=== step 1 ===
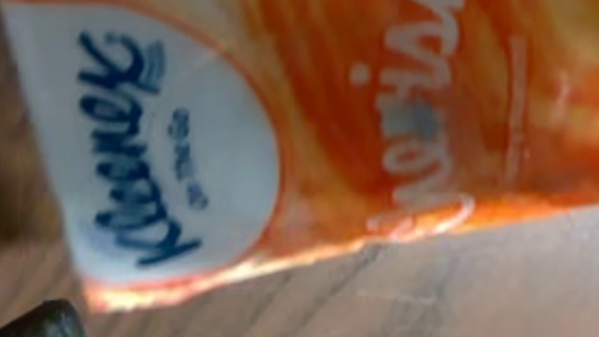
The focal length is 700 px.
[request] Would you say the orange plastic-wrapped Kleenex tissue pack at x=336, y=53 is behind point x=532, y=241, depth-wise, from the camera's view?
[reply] No
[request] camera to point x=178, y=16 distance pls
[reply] 0.071m
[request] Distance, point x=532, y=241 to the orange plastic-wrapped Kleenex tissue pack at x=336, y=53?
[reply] 0.079m
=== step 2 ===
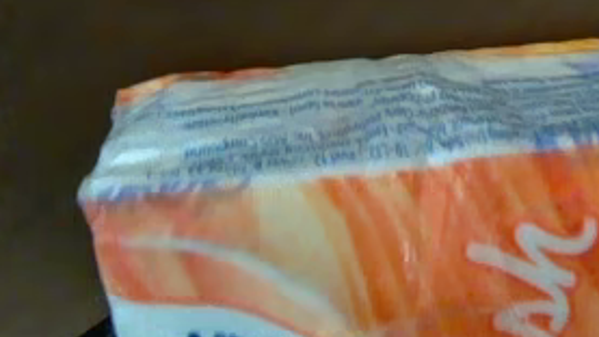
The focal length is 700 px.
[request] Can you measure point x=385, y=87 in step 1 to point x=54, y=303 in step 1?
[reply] 0.053m
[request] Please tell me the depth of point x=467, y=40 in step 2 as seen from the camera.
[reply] 0.091m
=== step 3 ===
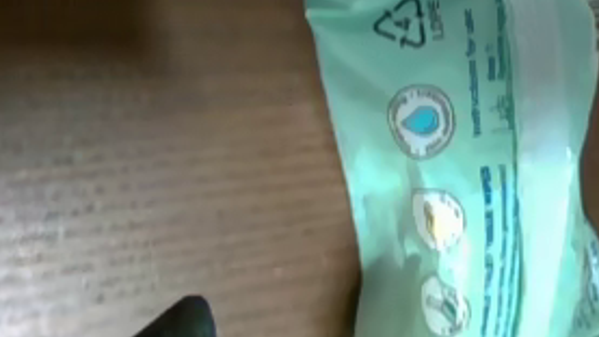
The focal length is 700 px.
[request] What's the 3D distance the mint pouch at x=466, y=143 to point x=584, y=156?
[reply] 0.077m
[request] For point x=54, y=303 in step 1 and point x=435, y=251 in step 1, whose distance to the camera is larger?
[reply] Point x=435, y=251 in step 1
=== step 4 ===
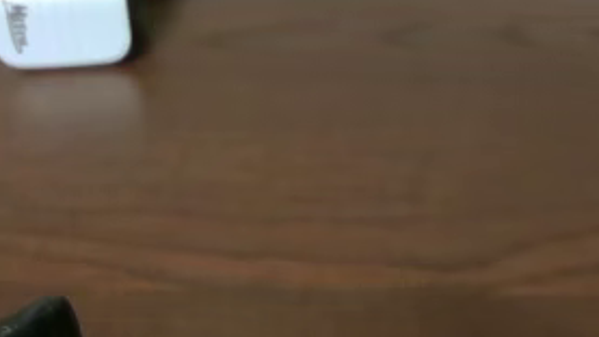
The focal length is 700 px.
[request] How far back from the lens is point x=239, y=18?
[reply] 0.555m
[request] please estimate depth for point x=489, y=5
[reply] 0.557m
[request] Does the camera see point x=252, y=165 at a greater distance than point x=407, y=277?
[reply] Yes
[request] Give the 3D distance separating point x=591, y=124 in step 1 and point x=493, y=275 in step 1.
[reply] 0.062m
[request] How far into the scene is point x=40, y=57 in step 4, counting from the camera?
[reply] 0.498m
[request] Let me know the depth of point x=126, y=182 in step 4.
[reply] 0.399m
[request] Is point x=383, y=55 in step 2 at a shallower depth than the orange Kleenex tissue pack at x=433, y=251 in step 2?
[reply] No
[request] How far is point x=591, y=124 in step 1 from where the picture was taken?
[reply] 0.083m
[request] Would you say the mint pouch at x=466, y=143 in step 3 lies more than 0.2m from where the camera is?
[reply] No
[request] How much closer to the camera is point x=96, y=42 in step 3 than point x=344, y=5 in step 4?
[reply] 0.439m
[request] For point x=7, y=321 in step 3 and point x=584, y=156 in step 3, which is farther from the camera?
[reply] Point x=584, y=156 in step 3
